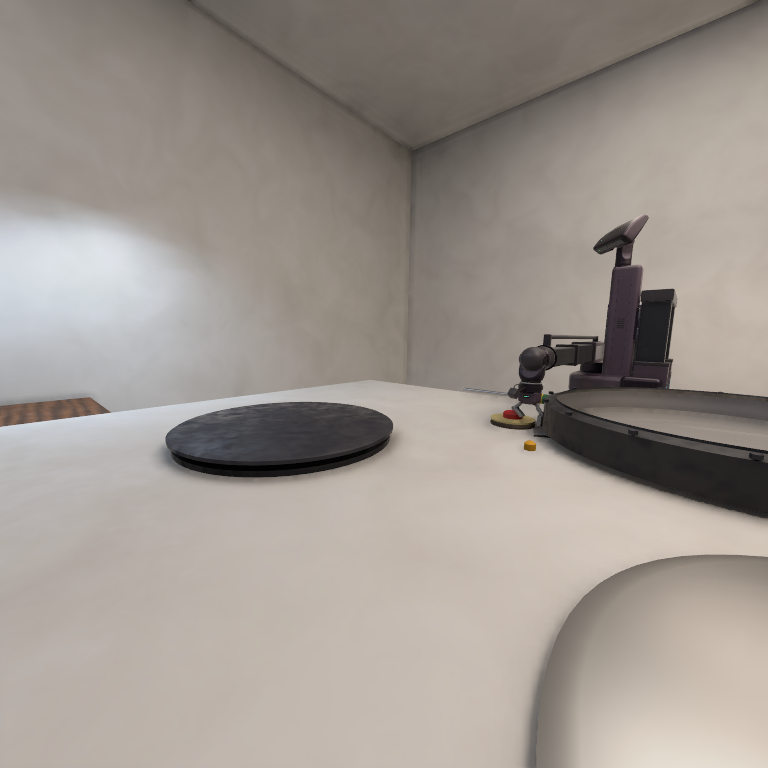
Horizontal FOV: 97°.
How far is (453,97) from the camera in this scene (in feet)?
9.310

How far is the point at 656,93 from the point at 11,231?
391.2 cm

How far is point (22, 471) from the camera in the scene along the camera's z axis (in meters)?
0.682

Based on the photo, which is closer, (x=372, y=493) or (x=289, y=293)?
(x=372, y=493)

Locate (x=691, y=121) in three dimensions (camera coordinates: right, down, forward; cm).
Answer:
(201.6, -172.1, 223.1)

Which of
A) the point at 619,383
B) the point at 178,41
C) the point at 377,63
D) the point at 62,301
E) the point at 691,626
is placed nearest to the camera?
the point at 691,626

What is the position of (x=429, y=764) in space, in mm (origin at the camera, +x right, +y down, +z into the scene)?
(30, 250, 224)

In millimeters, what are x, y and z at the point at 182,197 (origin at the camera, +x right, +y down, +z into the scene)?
(-1256, -1162, 2121)

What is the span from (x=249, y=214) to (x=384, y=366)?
1894 millimetres

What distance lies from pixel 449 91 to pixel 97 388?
3332 mm

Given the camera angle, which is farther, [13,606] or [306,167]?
[306,167]

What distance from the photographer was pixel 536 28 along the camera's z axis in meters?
2.194

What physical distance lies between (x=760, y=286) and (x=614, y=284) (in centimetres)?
142.9

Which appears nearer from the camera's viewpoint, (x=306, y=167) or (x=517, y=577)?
(x=517, y=577)

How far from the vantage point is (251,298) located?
99.11 inches

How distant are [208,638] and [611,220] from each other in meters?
3.278

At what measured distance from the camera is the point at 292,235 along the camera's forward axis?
271.5 cm

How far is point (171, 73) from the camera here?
6.607 feet

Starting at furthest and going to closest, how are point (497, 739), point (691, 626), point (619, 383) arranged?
point (619, 383) > point (691, 626) > point (497, 739)

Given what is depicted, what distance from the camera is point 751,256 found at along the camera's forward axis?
2.113m

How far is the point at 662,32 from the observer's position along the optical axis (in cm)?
221.2

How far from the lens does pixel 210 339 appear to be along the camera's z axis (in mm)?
2332

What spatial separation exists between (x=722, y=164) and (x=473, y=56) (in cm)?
179.6
